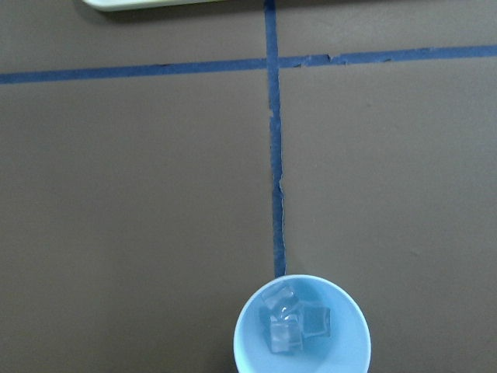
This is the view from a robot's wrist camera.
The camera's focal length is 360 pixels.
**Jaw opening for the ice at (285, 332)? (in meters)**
0.023 m or so.

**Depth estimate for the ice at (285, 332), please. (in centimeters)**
It's about 27.7 cm away.

